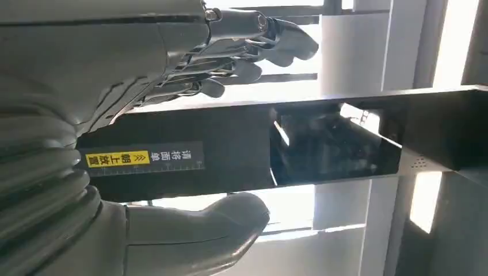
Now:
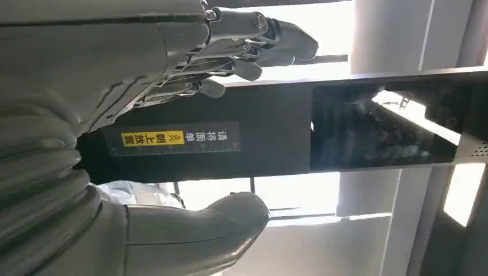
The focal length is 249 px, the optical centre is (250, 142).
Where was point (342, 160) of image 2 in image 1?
[300, 175]
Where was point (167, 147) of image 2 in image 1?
[133, 167]
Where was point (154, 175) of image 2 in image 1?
[123, 194]
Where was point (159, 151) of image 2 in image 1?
[124, 171]
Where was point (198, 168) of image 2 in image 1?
[165, 186]
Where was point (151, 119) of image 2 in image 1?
[117, 140]
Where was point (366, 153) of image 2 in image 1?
[322, 167]
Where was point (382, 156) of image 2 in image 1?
[337, 170]
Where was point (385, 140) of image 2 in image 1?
[338, 155]
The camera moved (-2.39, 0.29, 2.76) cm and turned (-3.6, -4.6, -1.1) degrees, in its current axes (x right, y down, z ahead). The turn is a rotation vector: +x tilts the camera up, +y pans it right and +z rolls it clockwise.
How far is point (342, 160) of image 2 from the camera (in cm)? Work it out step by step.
Match in image 1: (300, 175)
Lens distortion: small
With the camera's turn undone = (300, 175) rotated by (3.6, 4.6, 1.1) degrees = (320, 161)
Shift in x = 320 − 342 = -22 px
Pixels from centre = 320 − 250 = 70 px
Depth = (focal length × move right − pixels from centre × move ahead) / shift = (249 × (-2.39) − 70 × 2.76) / (-22) = (-595.11 − 193.2) / (-22) = -788.31 / (-22) = 35.8 cm
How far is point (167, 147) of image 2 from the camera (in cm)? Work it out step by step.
Match in image 1: (133, 167)
Lens distortion: small
With the camera's turn undone = (133, 167) rotated by (3.6, 4.6, 1.1) degrees = (157, 149)
Shift in x = 157 − 167 = -10 px
Pixels from centre = 157 − 250 = -93 px
Depth = (focal length × move right − pixels from centre × move ahead) / shift = (249 × (-2.39) − (-93) × 2.76) / (-10) = (-595.11 − (-256.68)) / (-10) = -338.43 / (-10) = 33.8 cm
